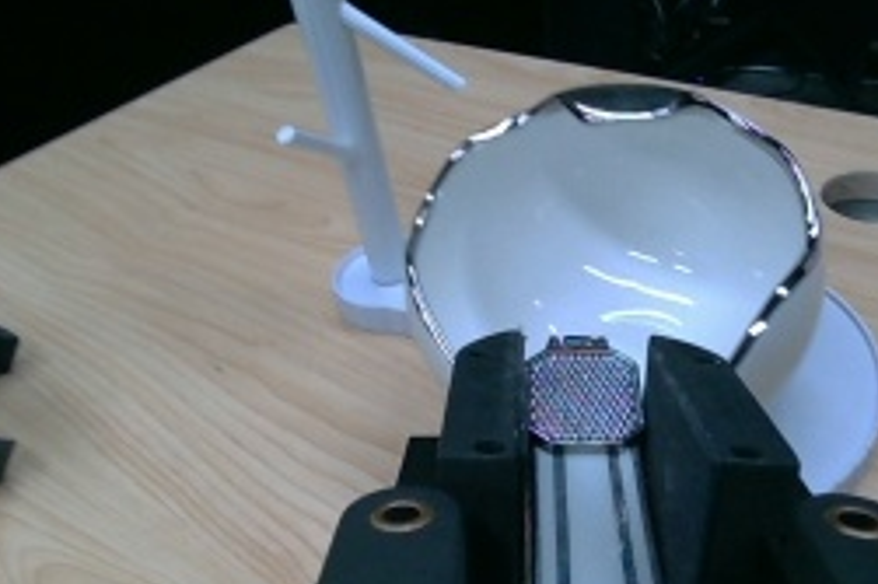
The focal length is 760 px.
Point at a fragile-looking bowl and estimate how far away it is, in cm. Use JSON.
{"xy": [620, 211], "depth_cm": 30.2}
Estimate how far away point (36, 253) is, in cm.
45.6
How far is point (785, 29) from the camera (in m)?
1.80
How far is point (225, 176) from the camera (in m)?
0.50
